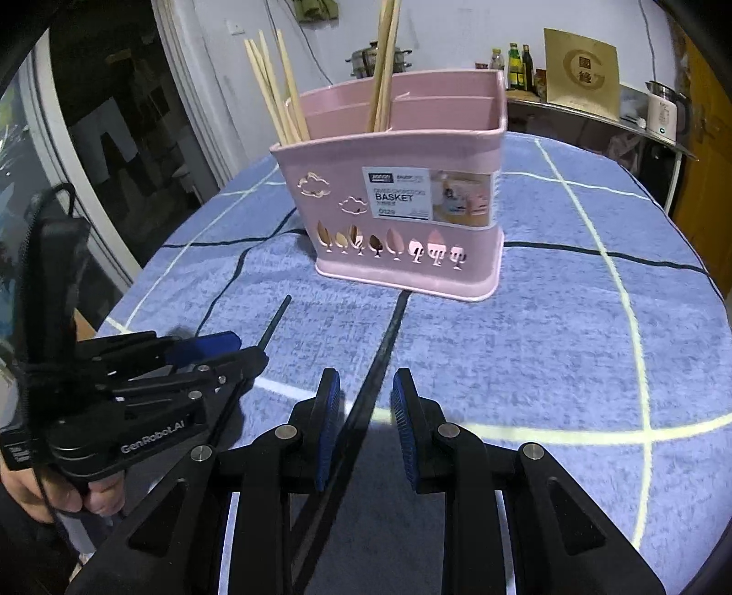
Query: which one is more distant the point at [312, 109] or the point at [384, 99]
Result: The point at [312, 109]
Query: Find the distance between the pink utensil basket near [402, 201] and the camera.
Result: 5.9 in
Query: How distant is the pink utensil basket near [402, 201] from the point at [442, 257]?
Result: 1.7 in
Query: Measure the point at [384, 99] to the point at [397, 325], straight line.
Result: 5.6 in
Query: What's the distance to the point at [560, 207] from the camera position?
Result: 8.9 in
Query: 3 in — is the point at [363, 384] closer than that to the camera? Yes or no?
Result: No
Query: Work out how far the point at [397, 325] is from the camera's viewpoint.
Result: 6.9 in
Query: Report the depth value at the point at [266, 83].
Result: 5.5 in
